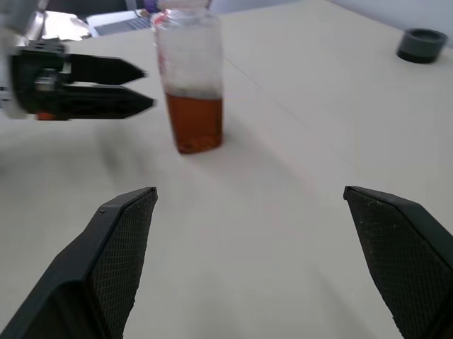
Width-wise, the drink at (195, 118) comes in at 53 mm.
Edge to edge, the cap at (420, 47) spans 60 mm.
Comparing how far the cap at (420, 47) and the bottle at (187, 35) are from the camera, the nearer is the bottle.
